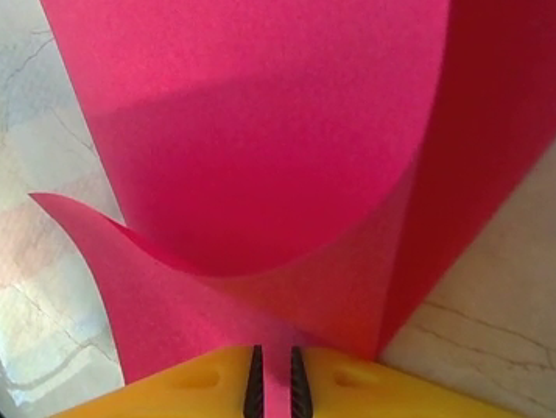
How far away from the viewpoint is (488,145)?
5.7 centimetres

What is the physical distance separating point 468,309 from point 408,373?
0.052 feet

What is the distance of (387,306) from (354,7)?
0.121 ft

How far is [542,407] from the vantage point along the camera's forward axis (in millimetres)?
69

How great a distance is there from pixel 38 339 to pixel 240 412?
187mm

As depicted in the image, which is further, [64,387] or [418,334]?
[64,387]

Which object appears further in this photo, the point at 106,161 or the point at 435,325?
the point at 106,161

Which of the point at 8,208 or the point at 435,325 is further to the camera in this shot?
the point at 8,208

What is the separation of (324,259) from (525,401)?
27 mm

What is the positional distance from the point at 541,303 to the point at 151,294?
72 mm

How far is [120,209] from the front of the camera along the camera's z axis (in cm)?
12.8

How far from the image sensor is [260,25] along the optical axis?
70 millimetres

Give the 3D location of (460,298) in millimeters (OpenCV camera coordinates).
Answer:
(21, 10, 71)

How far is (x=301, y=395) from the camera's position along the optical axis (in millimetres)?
81

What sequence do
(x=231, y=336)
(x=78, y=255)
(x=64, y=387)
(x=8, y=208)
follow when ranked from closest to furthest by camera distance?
(x=231, y=336) → (x=78, y=255) → (x=8, y=208) → (x=64, y=387)

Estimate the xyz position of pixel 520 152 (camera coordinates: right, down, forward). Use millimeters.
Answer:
(22, -5, 56)

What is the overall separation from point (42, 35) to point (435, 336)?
3.72 inches

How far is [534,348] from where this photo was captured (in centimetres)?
6.6

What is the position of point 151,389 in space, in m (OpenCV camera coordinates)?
(-0.016, 0.022, 0.078)

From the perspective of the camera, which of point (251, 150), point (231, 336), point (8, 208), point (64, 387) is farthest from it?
point (64, 387)

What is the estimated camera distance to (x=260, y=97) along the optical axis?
0.076 m

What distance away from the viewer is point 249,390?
8.1cm

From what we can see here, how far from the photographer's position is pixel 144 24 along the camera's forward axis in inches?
3.45
